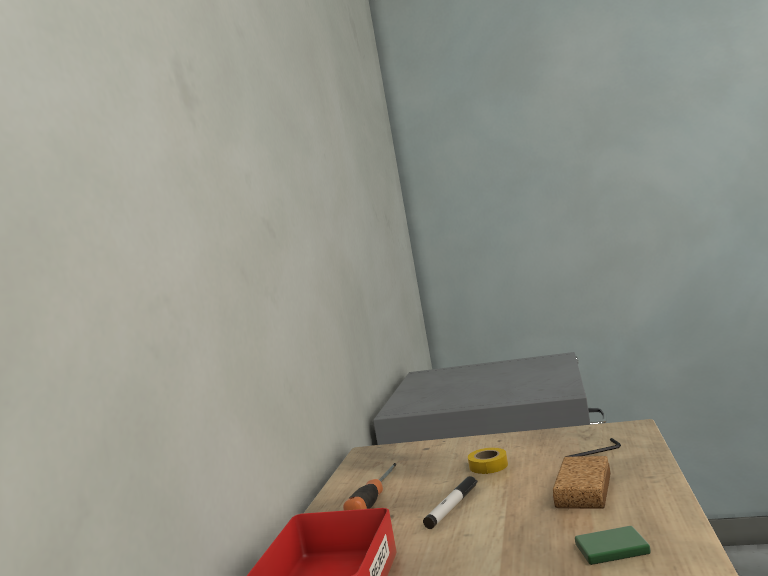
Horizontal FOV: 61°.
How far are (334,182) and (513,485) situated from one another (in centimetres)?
79.0

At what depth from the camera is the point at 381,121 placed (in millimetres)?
2058

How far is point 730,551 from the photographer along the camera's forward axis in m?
2.066

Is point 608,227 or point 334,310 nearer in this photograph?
point 334,310

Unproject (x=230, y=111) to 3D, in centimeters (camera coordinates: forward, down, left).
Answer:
(100.1, -26.9, 23.4)

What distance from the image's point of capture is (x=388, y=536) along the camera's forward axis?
0.793m

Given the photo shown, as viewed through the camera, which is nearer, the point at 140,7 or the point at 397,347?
the point at 140,7

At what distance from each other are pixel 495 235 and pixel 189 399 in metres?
1.529

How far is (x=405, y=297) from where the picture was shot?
2.010m

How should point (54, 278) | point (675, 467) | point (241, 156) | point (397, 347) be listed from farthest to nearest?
point (397, 347), point (241, 156), point (675, 467), point (54, 278)

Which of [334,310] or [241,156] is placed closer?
[241,156]

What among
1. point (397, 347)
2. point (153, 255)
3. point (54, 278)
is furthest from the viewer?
point (397, 347)

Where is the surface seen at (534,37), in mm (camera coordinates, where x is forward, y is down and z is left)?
(2047, -780, -469)

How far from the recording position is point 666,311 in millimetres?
2060

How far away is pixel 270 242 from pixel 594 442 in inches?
24.50

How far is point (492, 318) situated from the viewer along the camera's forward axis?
2185mm

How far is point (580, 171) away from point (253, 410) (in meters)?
1.494

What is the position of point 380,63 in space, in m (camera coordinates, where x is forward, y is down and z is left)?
(2.163, -0.739, 0.012)

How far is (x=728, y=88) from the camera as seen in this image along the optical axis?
1.944m

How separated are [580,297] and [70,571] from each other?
5.934ft

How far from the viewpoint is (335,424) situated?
1.241 meters

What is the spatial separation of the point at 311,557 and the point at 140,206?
48.6 centimetres

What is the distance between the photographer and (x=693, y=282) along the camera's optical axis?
6.667ft
